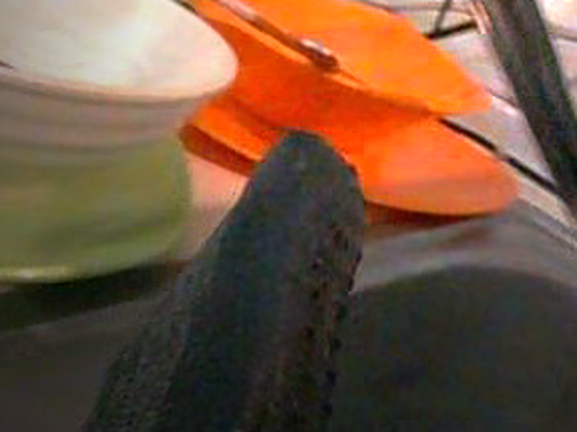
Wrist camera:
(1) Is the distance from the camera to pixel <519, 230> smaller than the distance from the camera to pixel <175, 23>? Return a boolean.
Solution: False
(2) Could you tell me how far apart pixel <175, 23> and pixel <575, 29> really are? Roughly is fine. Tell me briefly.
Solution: Roughly 30 cm.
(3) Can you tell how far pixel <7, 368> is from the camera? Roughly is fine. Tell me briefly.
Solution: Depth: 23 cm.
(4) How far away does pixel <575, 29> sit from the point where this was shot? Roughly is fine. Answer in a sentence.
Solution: That's 50 cm.
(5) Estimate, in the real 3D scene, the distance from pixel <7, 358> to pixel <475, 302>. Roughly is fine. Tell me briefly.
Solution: Just about 24 cm.
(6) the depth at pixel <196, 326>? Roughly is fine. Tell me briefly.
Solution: About 7 cm.
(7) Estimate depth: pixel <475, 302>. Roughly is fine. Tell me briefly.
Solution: Maybe 41 cm.
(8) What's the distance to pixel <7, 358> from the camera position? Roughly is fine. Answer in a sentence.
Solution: That's 23 cm.
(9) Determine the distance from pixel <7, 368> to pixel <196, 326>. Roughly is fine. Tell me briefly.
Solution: 17 cm or so.
